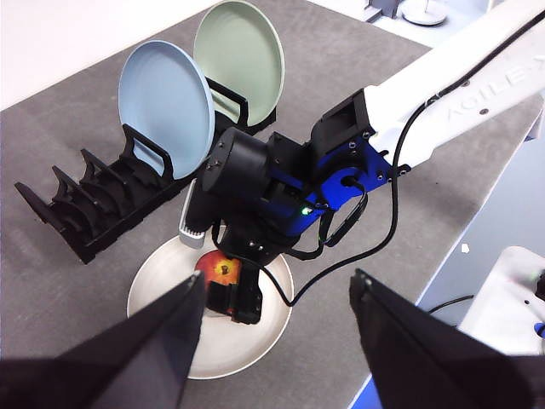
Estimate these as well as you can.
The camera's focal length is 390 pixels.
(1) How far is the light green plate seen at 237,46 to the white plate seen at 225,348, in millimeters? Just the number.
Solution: 482
